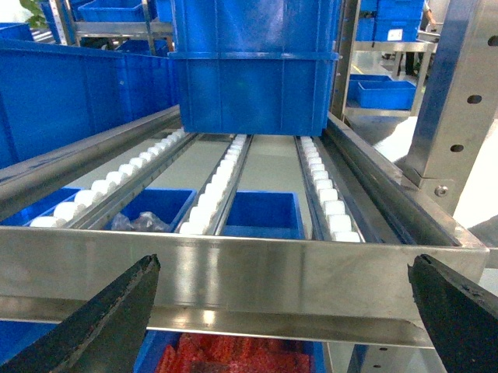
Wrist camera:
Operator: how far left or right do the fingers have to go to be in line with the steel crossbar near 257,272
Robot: Left: 0.8 cm.
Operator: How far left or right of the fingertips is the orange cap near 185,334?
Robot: Can't see any orange cap.
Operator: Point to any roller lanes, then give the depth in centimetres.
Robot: 222,179, 45.5 cm
